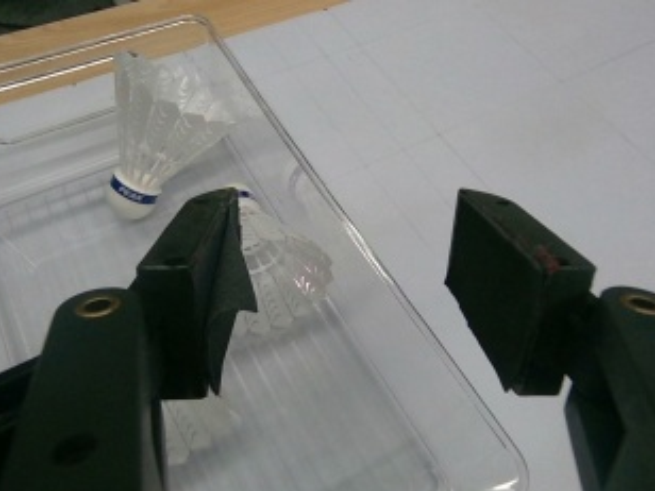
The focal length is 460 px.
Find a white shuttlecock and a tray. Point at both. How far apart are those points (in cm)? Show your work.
White shuttlecock: pixel (175, 115), depth ≈ 20.7 cm
Tray: pixel (364, 430), depth ≈ 21.6 cm
Difference across the image ≈ 16.8 cm
Depth difference = 21.6 − 20.7 = 0.9 cm
Straight-line distance = √(difference across the image² + depth difference²) = √(16.8² + 0.9²) = 16.8 cm
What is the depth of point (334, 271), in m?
0.256
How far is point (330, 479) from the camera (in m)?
0.204
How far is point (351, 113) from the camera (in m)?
0.316
